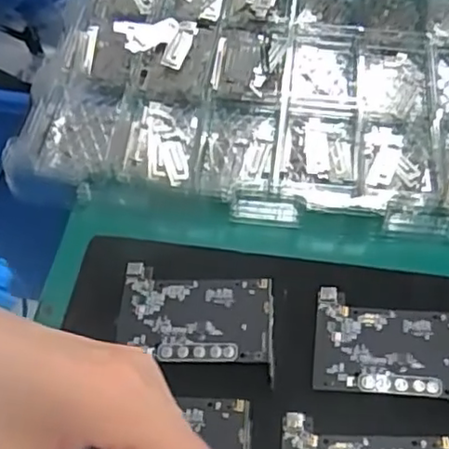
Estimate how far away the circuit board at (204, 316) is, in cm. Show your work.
Edge pixels: (118, 312), (273, 332)
Real span ≈ 8.7 cm
Apparent span = √((273 - 118)² + (332 - 312)²) = 156 px
Focal length ≈ 630 px
Distance = focal length × real span / apparent span = 630 × 8.7 / 156 = 35.1 cm
